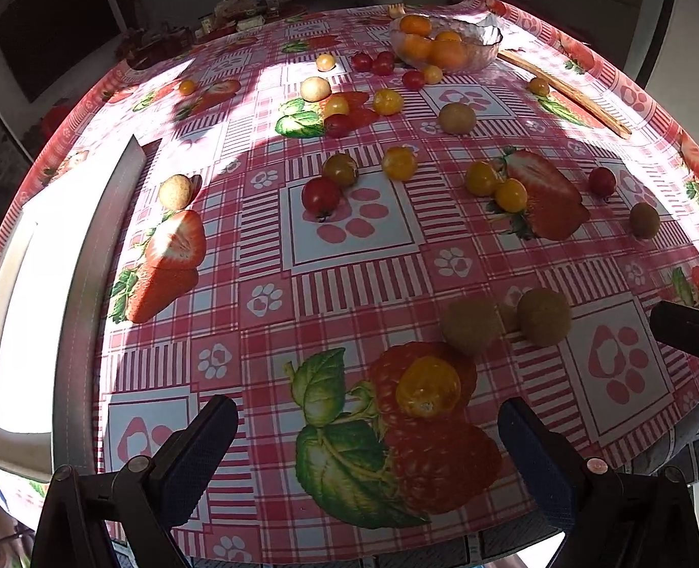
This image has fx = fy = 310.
Tell me whether the pink checked tablecloth near column 343, row 286 is closer to the camera than the yellow tomato near column 428, row 386.
no

Camera-to-spot at pixel column 622, row 349 range?
11.7 cm

how far apart the spot at pixel column 263, row 161 and the yellow tomato near column 428, row 386
18.9 cm

Tell me how far it is between the pink checked tablecloth near column 343, row 286 and the spot at pixel column 261, row 301.
4.2 cm

How far away from the viewer does the spot at pixel column 263, row 161 sit?
21.2 cm

